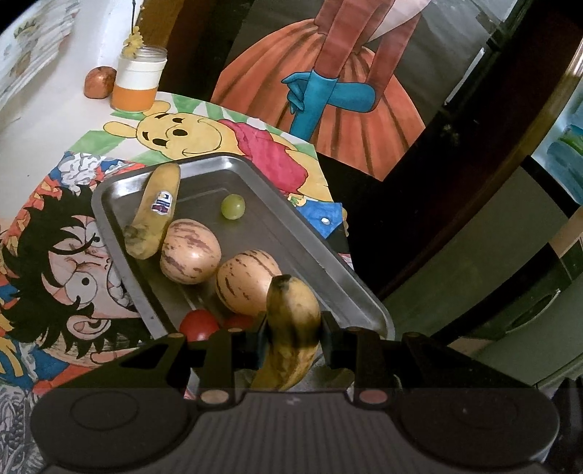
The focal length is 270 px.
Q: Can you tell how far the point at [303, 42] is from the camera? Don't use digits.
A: Fifty centimetres.
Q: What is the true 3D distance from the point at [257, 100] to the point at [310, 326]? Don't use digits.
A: Sixty-six centimetres.
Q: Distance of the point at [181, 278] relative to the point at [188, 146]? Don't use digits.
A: Twenty-three centimetres.
